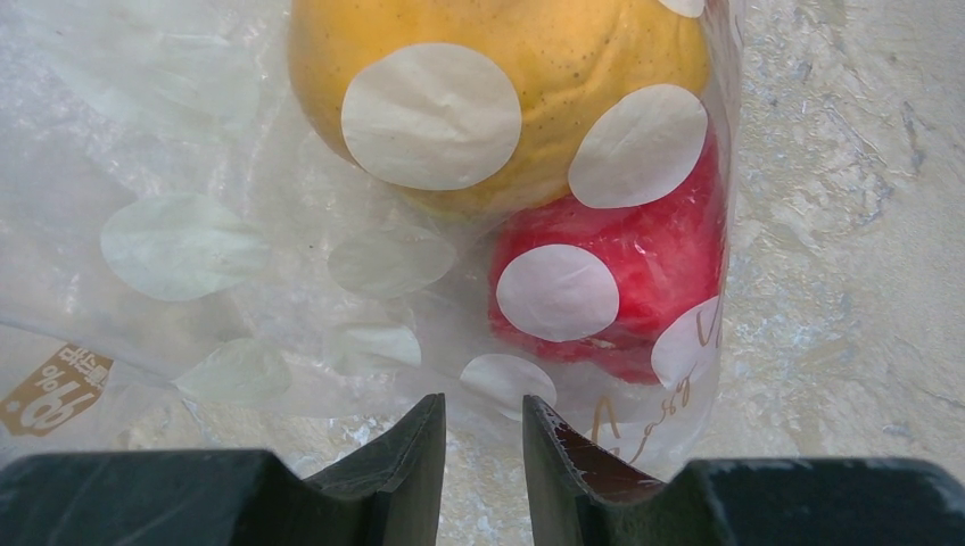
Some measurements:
Lateral offset, tool tip to the yellow fruit located at <577, 50>? Report lengths in centimetres.
1.7 cm right.
If I'm looking through this camera, how far away is the yellow fruit located at <577, 50>? Report lengths in centimetres.
That's 8.2 cm.
